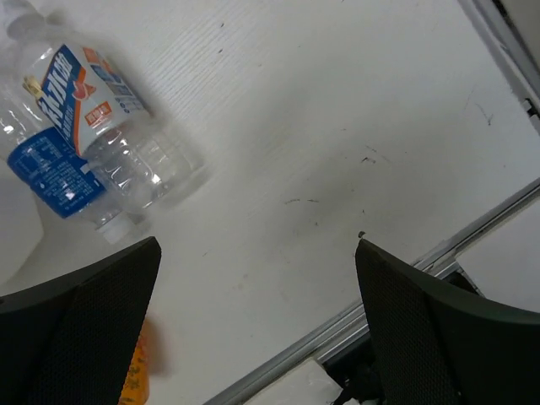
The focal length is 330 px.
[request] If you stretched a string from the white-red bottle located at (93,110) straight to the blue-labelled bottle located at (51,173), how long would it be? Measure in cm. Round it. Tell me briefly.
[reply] Roughly 7 centimetres in a straight line.
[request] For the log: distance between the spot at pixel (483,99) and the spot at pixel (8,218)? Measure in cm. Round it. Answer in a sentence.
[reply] They're about 50 centimetres apart.
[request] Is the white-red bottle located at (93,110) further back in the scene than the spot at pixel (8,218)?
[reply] No.
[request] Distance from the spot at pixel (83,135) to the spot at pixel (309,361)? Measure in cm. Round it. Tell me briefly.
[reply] Around 35 centimetres.
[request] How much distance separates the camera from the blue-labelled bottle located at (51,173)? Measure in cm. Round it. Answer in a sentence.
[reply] It's roughly 28 centimetres from the lens.
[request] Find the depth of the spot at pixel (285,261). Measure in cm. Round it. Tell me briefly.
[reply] Close to 37 centimetres.
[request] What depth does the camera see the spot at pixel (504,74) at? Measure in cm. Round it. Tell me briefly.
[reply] Roughly 31 centimetres.
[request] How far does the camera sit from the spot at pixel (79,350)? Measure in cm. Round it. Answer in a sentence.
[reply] Its depth is about 9 centimetres.
